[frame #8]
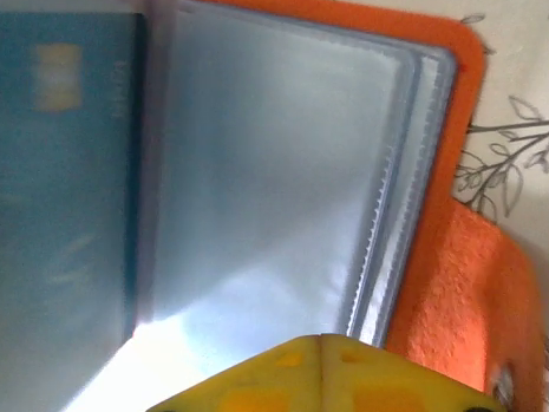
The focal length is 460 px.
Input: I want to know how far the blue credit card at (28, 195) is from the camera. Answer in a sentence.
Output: The blue credit card at (28, 195) sits 9.2 cm from the camera.
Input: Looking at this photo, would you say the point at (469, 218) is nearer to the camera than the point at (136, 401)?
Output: yes
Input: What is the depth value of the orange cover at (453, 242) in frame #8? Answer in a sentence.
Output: The camera depth at the orange cover at (453, 242) in frame #8 is 8.4 cm.
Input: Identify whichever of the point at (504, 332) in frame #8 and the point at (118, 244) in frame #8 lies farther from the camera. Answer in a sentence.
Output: Given the point at (504, 332) in frame #8 and the point at (118, 244) in frame #8, the farther one from the lens is the point at (118, 244) in frame #8.
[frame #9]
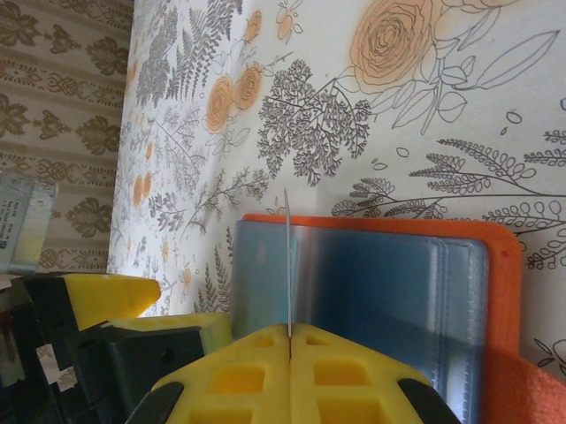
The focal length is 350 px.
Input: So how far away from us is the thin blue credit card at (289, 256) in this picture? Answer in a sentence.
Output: Seen from the camera, the thin blue credit card at (289, 256) lies at a depth of 13.9 cm.
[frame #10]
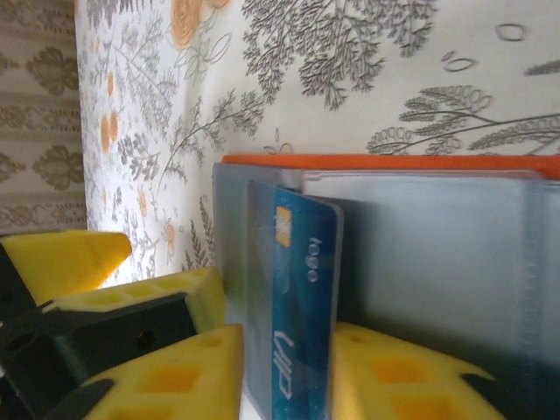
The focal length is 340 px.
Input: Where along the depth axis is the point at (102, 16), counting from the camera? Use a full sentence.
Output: The distance from the camera to the point at (102, 16) comes out to 32.3 cm.
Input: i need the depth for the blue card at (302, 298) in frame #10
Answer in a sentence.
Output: The camera depth at the blue card at (302, 298) in frame #10 is 8.6 cm.
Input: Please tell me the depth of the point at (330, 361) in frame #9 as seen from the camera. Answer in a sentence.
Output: The point at (330, 361) in frame #9 lies at roughly 7.1 cm from the camera.
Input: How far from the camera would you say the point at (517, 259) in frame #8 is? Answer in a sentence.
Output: The photo places the point at (517, 259) in frame #8 at a depth of 7.6 cm.
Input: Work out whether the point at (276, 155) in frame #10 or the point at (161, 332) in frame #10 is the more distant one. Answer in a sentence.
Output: Checking the point at (276, 155) in frame #10 against the point at (161, 332) in frame #10, the farther from the camera turns out to be the point at (276, 155) in frame #10.
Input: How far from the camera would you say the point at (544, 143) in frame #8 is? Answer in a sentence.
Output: The point at (544, 143) in frame #8 is at a depth of 7.1 cm.
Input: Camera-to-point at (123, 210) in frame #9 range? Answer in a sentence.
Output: Looking through the camera, the point at (123, 210) in frame #9 is about 46.8 cm away.
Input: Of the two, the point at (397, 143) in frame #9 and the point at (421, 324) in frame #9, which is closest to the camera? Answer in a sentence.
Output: Weighing the point at (397, 143) in frame #9 against the point at (421, 324) in frame #9 for camera distance, the nearer is the point at (421, 324) in frame #9.
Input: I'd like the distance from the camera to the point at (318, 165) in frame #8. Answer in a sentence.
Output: The camera depth at the point at (318, 165) in frame #8 is 9.6 cm.
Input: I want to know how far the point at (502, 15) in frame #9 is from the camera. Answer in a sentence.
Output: Seen from the camera, the point at (502, 15) in frame #9 lies at a depth of 9.6 cm.
